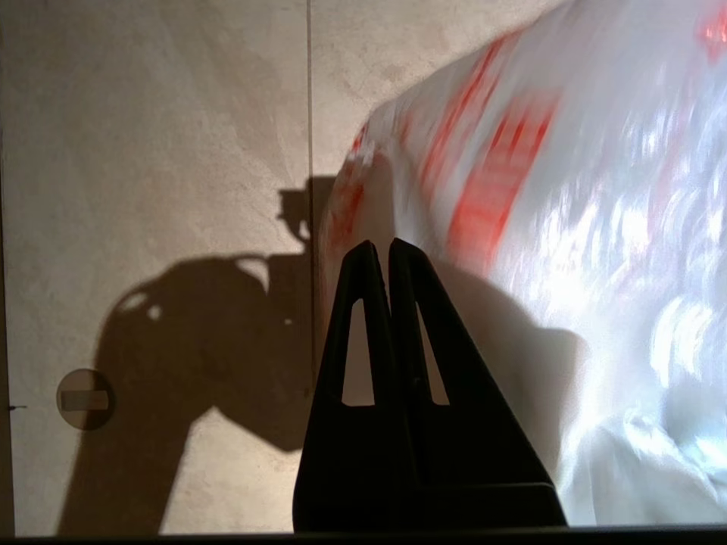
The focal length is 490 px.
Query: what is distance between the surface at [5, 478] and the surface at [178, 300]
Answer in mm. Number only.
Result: 254
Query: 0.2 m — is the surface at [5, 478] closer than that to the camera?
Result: No
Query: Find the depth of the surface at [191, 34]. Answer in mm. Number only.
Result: 456
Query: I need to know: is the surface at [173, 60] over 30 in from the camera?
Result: No
